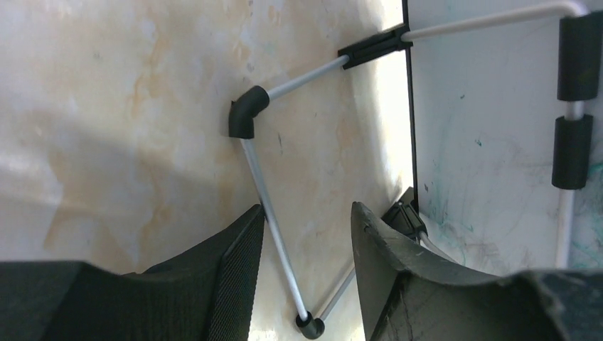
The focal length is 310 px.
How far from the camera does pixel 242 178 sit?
14.4cm

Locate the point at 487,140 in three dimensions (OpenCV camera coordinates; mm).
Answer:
(101, -17, 170)

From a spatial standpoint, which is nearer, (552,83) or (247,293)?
(247,293)

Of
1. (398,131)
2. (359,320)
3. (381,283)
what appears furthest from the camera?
(398,131)

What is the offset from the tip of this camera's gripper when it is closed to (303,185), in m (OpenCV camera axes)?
(-0.002, -0.010, 0.032)

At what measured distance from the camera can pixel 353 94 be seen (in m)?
0.215

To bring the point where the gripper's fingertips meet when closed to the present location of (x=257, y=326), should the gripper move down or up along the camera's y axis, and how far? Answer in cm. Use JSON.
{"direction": "down", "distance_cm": 6.3}

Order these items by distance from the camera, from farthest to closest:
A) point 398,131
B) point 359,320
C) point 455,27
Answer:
1. point 398,131
2. point 359,320
3. point 455,27

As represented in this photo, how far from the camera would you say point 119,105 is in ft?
0.328

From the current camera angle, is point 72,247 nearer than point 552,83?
Yes

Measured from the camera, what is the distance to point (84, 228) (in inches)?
3.77

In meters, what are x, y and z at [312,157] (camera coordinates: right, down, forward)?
(0.004, -0.008, 0.185)

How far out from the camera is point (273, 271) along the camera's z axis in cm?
16.7

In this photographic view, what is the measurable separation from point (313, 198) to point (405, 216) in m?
0.102

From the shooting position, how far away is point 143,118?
0.106 m

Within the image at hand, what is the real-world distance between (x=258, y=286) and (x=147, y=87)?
10.8cm

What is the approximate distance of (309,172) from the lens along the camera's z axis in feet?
0.603

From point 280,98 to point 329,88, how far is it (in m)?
0.045

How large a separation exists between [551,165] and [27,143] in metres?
0.202

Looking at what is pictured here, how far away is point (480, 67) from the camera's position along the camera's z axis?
158mm

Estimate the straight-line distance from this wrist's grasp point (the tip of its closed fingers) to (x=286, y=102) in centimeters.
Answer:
5.8

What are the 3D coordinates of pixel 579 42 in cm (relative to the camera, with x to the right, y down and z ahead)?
(10.4, -4.9, 11.6)

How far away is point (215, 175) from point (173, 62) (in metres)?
0.047

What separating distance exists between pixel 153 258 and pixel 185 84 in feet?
0.219

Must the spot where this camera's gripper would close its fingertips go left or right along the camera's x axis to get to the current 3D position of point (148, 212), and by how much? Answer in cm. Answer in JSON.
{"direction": "left", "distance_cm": 5.7}

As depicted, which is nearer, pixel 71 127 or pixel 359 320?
pixel 71 127

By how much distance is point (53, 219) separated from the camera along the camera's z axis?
0.293 ft
